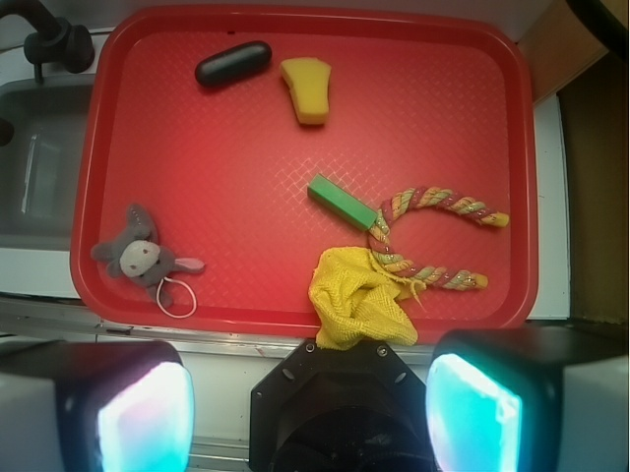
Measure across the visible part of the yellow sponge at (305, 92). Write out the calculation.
Physical span ≈ 5.9 cm
Edges: (305, 57), (305, 125)
Apparent span = 125 - 57 = 68 px
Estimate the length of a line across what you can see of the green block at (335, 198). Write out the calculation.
Physical span ≈ 6.3 cm
Edges: (310, 182), (374, 224)
Apparent span = √((374 - 310)² + (224 - 182)²) = 77 px
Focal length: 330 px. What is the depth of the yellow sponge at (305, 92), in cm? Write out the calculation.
Distance from the camera = focal length × physical span / apparent span = 330 × 5.9 / 68 = 28.6 cm
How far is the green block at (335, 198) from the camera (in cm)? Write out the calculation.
Distance from the camera = focal length × physical span / apparent span = 330 × 6.3 / 77 = 27.0 cm
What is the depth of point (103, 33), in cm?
33.0
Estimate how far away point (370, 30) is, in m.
0.31
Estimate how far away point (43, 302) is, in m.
0.31
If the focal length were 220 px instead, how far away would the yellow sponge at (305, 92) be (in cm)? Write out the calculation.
Distance from the camera = focal length × physical span / apparent span = 220 × 5.9 / 68 = 19.1 cm
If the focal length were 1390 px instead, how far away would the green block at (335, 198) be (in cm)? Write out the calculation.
Distance from the camera = focal length × physical span / apparent span = 1390 × 6.3 / 77 = 113.7 cm
